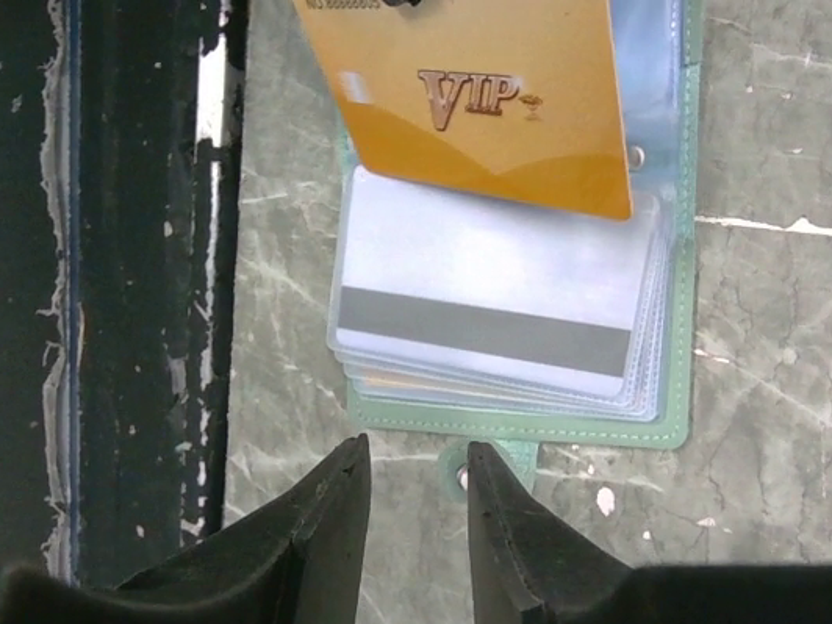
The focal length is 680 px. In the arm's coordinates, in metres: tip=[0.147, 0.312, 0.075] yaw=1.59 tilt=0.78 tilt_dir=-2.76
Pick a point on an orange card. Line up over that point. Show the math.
Orange card: at (471, 82)
Going straight down, the gripper lands at: (486, 407)
Offset right in the image ≈ 0.008 m, after correcting for the viewing angle (in raw pixels, the point is left of the landing spot)
Offset up in the image ≈ 0.082 m
Image right, in the arm's axes = (cos(yaw), sin(yaw)) = (cos(1.59), sin(1.59)) = (-0.019, 1.000)
Image up, in the arm's axes = (-sin(yaw), cos(yaw)) = (-1.000, -0.019)
Move = offset right × image right + offset up × image up = 0.008 × (-0.019, 1.000) + 0.082 × (-1.000, -0.019) = (-0.082, 0.006) m
New position = tip + move = (0.147, 0.312) + (-0.082, 0.006) = (0.065, 0.318) m
Length of the move = √((-0.082)² + 0.006²) = 0.082 m
Lined up already (within 0.02 m)? 0.082 ≥ 0.02, so no
